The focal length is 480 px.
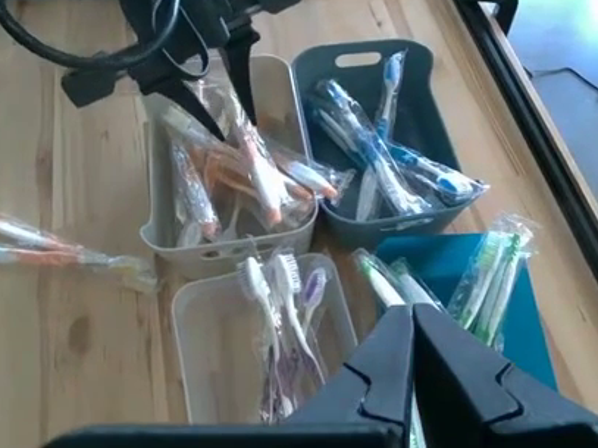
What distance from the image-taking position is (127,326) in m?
0.43

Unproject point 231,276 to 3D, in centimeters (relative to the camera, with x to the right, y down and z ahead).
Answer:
(-4.9, 4.0, 37.2)

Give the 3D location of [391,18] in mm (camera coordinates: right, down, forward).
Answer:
(121, -266, 611)

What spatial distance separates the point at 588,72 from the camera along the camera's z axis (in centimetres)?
169.5

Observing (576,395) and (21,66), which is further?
(21,66)

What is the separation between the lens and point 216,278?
0.37m

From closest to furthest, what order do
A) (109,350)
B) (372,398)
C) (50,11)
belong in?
(372,398) → (109,350) → (50,11)

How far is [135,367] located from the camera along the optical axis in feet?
1.34

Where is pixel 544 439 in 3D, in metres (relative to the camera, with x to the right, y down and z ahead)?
(0.023, 0.020, 0.041)

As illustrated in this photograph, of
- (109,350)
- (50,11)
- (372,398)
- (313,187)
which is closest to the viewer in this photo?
(372,398)

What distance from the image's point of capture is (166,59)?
36.1 cm

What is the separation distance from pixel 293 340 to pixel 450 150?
23.3cm

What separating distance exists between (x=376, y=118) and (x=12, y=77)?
1.325 feet

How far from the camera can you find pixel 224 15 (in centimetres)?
34.1

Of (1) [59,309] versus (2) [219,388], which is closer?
(2) [219,388]

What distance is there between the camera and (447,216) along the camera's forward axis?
388mm

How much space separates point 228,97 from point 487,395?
1.498ft

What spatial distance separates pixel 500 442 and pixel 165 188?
42.8 centimetres

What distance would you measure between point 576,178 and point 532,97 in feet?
0.37

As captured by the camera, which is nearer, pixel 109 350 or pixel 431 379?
pixel 431 379

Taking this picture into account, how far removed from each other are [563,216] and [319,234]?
256mm

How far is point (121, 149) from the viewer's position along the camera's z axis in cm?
52.1

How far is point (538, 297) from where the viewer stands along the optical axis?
0.42m
